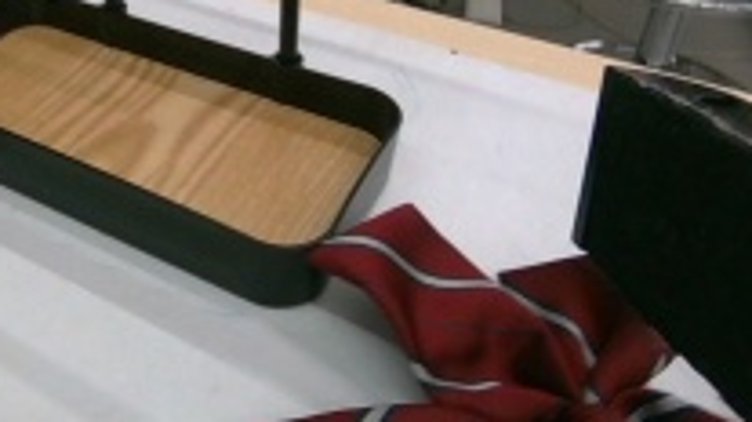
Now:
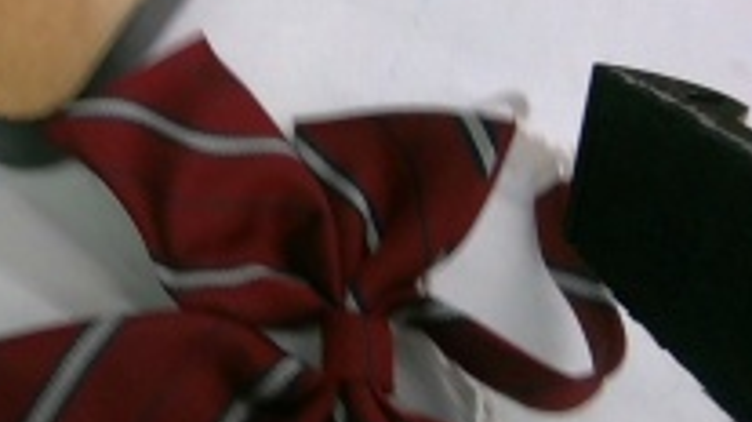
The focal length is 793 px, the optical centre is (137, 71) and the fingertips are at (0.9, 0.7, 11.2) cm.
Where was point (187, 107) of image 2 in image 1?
[412, 252]
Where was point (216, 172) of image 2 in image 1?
[446, 300]
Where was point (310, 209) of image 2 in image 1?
[532, 331]
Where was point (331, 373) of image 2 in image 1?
out of view
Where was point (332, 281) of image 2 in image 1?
[568, 383]
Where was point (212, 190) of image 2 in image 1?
[446, 314]
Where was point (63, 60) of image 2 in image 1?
[299, 220]
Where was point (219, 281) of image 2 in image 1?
[466, 387]
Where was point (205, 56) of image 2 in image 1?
[417, 216]
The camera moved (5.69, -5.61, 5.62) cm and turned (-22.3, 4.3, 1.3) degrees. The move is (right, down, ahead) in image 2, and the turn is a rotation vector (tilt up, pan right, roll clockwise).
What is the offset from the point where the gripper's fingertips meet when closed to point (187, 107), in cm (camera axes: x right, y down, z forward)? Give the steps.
Same point in image 1: (412, 252)
Lens distortion: small
Without the rotation = (412, 252) rotated by (22.3, -4.3, -1.3) degrees = (344, -67)
Shift in y = -67 − 107 = -174 px
Pixels from centre = -67 − 71 = -138 px
Depth = (focal length × move down − pixels from centre × move ahead) / shift = (793 × (-5.61) − (-138) × 5.62) / (-174) = (-4448.73 − (-775.56)) / (-174) = -3673.17 / (-174) = 21.1 cm
Right of the camera = (x − centre x) × depth / focal length = (187 − 137) × 21.1 / 793 = 1.3 cm
Down from the camera = (y − centre y) × depth / focal length = (107 − 71) × 21.1 / 793 = 1.0 cm
Offset = (right, down, depth) − fingertips = (1.3, 1.0, 21.1) − (0.9, 0.7, 11.2) = (0.4, 0.3, 9.9) cm
Between the fingers? no
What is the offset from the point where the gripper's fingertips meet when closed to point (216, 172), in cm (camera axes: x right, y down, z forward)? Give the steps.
Same point in image 1: (446, 300)
Lens distortion: small
Without the rotation = (446, 300) rotated by (22.3, -4.3, -1.3) degrees = (372, -23)
Shift in y = -23 − 172 = -195 px
Pixels from centre = -23 − 71 = -94 px
Depth = (focal length × move down − pixels from centre × move ahead) / shift = (793 × (-5.61) − (-94) × 5.62) / (-195) = (-4448.73 − (-528.28)) / (-195) = -3920.45 / (-195) = 20.1 cm
Right of the camera = (x − centre x) × depth / focal length = (216 − 137) × 20.1 / 793 = 2.0 cm
Down from the camera = (y − centre y) × depth / focal length = (172 − 71) × 20.1 / 793 = 2.6 cm
Offset = (right, down, depth) − fingertips = (2.0, 2.6, 20.1) − (0.9, 0.7, 11.2) = (1.1, 1.9, 8.9) cm
Between the fingers? no
